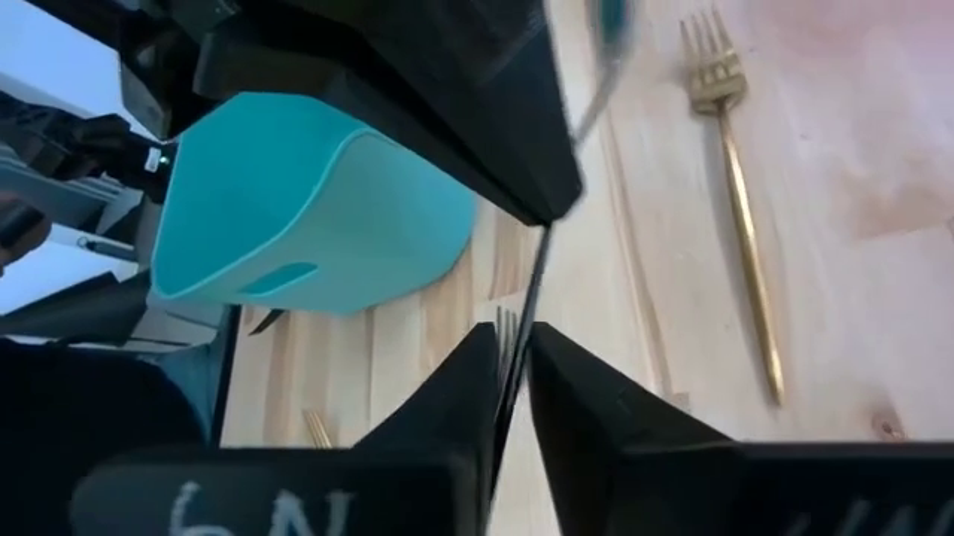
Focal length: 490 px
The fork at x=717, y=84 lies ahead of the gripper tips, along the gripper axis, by 6.0 in.
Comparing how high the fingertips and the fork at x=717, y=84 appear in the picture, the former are lower.
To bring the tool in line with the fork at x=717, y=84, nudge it right.
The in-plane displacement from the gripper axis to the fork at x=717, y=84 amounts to 4.2 in to the right and 2.2 in up.
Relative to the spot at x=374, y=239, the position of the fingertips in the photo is lower.
